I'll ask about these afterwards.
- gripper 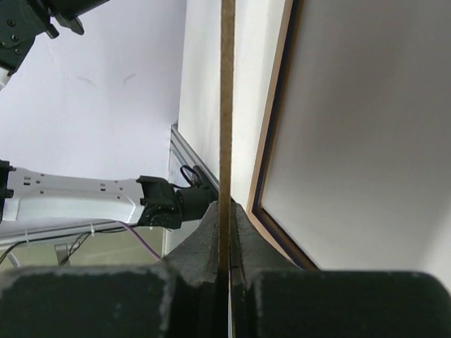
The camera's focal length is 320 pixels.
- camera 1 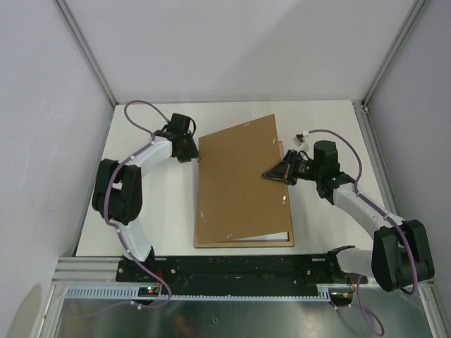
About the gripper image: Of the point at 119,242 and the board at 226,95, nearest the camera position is the board at 226,95.
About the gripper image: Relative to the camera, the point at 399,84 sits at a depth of 253 millimeters.
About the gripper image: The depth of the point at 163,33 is 731 millimeters.
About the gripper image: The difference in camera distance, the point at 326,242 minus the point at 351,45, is 50 millimeters.
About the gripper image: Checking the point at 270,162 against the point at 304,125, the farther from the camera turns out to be the point at 270,162.
